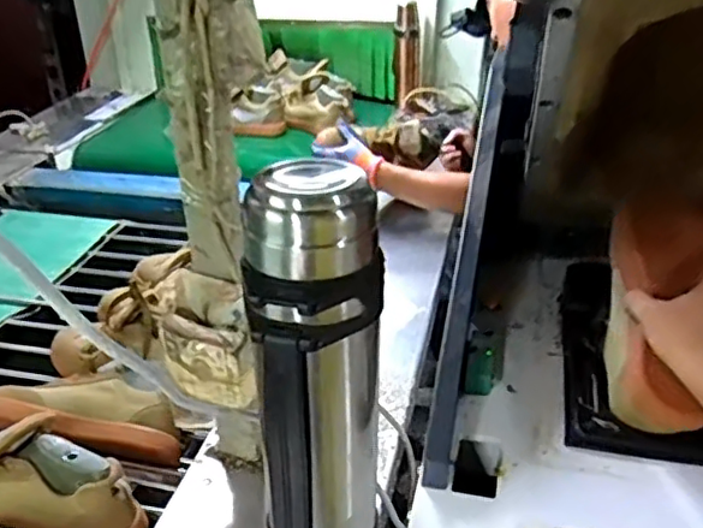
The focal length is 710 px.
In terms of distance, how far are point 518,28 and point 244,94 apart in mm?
1543

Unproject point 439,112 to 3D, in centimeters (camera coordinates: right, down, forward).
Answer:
(23.2, -39.7, 201.1)

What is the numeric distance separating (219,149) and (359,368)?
0.782 ft

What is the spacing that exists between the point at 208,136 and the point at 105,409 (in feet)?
1.319

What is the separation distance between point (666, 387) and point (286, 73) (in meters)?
1.788

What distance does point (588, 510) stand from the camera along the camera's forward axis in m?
0.587

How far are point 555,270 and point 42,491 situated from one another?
2.227 ft

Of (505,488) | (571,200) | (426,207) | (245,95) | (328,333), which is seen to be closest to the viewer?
(328,333)

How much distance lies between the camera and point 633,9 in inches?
21.34

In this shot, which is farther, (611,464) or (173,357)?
(173,357)

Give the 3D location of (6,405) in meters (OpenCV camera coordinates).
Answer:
(-0.442, 0.181, 0.868)

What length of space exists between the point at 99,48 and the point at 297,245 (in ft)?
6.573

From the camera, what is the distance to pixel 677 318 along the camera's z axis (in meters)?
0.619

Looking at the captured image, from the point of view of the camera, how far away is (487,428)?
26.23 inches

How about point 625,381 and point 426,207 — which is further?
point 426,207

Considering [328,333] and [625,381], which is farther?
[625,381]

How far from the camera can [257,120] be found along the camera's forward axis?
1.999 meters

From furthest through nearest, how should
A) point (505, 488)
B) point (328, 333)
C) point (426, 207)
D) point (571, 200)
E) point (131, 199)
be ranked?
point (131, 199), point (426, 207), point (571, 200), point (505, 488), point (328, 333)

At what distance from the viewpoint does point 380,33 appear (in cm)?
206.9

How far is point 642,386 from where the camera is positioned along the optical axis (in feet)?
2.058

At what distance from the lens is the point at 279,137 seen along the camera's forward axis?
202.8cm

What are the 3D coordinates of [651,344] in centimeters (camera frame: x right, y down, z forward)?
(25.9, 7.2, 62.4)

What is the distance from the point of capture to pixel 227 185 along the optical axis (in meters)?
0.676
